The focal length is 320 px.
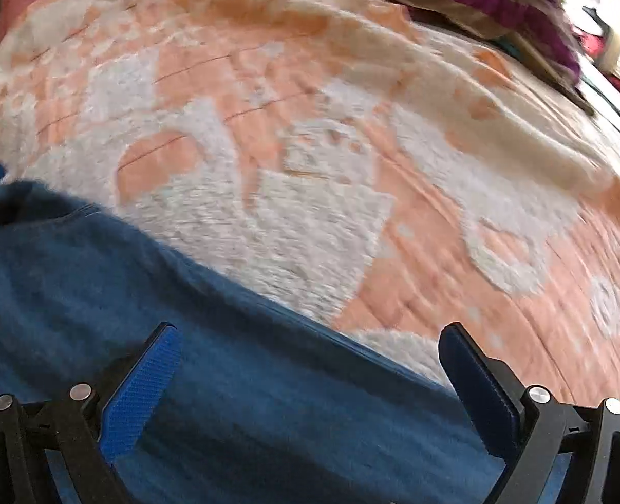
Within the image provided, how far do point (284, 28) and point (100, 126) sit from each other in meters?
0.197

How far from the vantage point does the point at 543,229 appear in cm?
19.6

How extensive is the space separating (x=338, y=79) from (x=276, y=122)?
0.079m

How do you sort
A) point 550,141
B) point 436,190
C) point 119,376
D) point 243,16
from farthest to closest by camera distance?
point 243,16, point 550,141, point 436,190, point 119,376

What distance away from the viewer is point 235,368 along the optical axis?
122 millimetres

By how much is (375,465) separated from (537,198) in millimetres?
231

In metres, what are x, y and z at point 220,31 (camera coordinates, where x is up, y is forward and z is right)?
(0.216, 0.247, -0.088)

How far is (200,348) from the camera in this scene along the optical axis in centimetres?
12.3

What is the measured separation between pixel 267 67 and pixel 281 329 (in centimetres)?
20.8

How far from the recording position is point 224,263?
15.0cm

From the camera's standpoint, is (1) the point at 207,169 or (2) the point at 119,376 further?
(1) the point at 207,169

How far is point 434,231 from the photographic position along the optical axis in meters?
0.178

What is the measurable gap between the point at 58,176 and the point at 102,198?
46 millimetres

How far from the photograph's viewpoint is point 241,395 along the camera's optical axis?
116 mm

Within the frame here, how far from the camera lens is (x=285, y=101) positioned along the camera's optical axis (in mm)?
210

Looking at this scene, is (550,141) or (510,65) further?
(510,65)

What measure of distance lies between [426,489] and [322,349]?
0.083 metres

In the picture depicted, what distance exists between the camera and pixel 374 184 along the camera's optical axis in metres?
0.187

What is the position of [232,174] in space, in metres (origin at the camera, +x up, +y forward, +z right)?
(0.044, 0.174, -0.044)

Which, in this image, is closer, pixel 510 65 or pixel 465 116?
pixel 465 116

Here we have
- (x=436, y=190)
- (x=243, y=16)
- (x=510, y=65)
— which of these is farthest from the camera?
(x=510, y=65)

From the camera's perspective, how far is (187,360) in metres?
0.119

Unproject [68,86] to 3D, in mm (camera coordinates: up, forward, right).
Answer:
(142, 186, -210)
